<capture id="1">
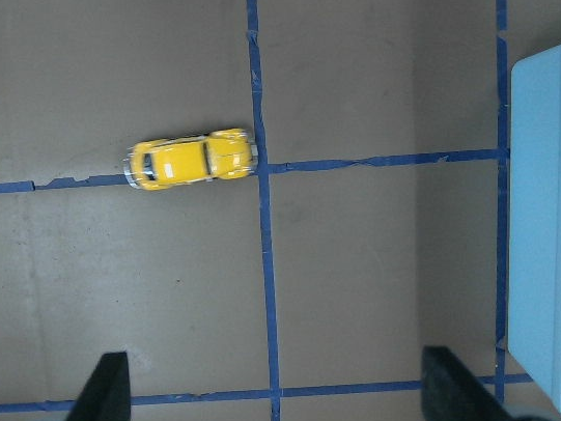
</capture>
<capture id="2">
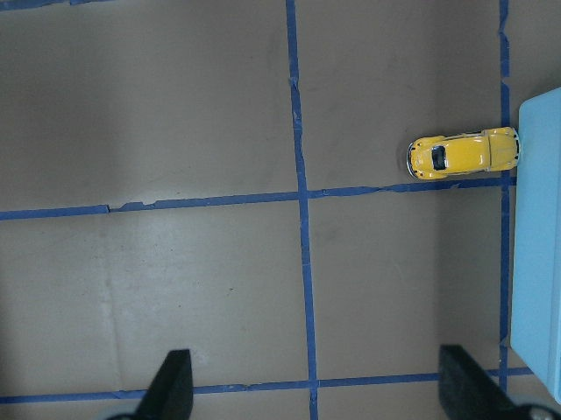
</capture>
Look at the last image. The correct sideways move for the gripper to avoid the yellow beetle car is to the left.
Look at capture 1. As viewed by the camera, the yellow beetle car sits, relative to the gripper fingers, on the left.
